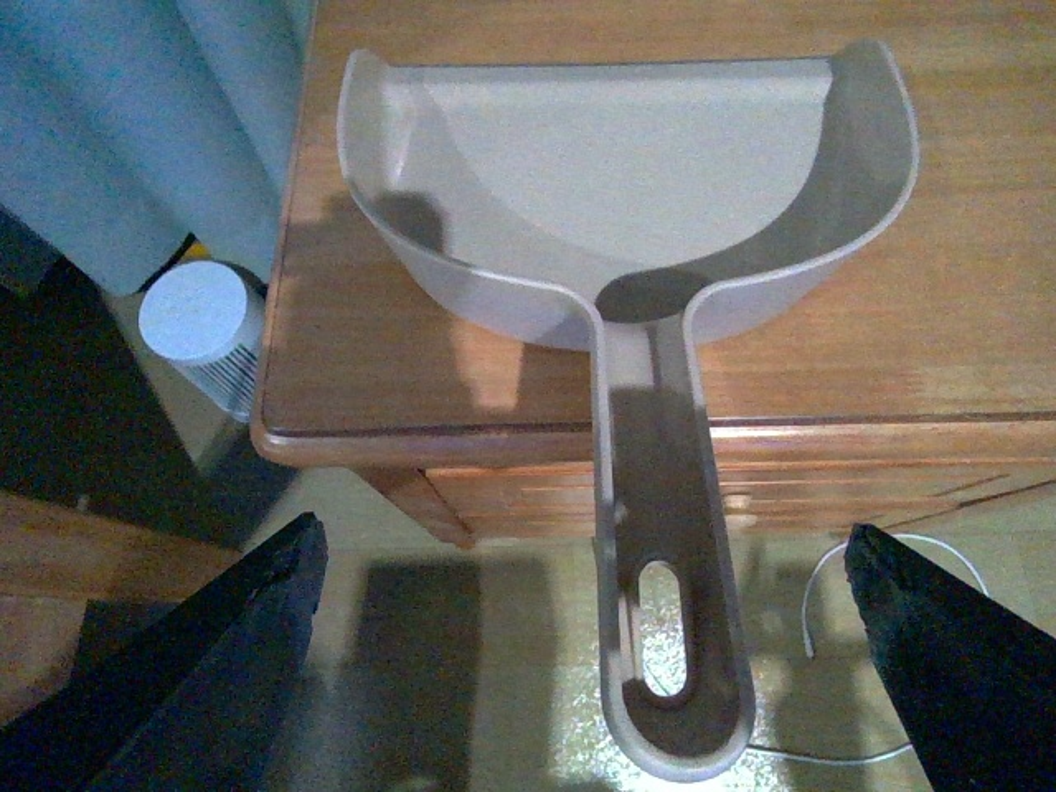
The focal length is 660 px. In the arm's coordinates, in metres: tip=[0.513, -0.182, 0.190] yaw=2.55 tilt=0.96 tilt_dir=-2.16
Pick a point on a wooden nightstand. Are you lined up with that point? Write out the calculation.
Wooden nightstand: at (893, 403)
Spot straight below the gripper: (522, 683)
Gap right in the image: about 0.137 m
Gap up in the image: about 0.087 m
Image right, in the arm's axes = (cos(yaw), sin(yaw)) = (cos(2.55), sin(2.55)) = (-0.830, 0.558)
Image up, in the arm's axes = (-sin(yaw), cos(yaw)) = (-0.558, -0.830)
Move = gap right * image right + gap up * image up = 0.137 * (-0.830, 0.558) + 0.087 * (-0.558, -0.830) = (-0.162, 0.004) m
Goal = tip + move = (0.513, -0.182) + (-0.162, 0.004) = (0.351, -0.178) m
Length of the move = sqrt((-0.162)^2 + 0.004^2) = 0.162 m
Lined up (within 0.02 m)? 0.162 >= 0.02, so no
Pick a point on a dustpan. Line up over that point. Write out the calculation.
Dustpan: at (632, 213)
Spot straight below the gripper: (522, 683)
Gap right in the image: about 0.039 m
Gap up in the image: about 0.175 m
Image right, in the arm's axes = (cos(yaw), sin(yaw)) = (cos(2.55), sin(2.55)) = (-0.830, 0.558)
Image up, in the arm's axes = (-sin(yaw), cos(yaw)) = (-0.558, -0.830)
Move = gap right * image right + gap up * image up = 0.039 * (-0.830, 0.558) + 0.175 * (-0.558, -0.830) = (-0.130, -0.123) m
Goal = tip + move = (0.513, -0.182) + (-0.130, -0.123) = (0.383, -0.305) m
Length of the move = sqrt((-0.130)^2 + (-0.123)^2) = 0.179 m
Lined up before moving (within 0.02 m)? 0.179 >= 0.02, so no
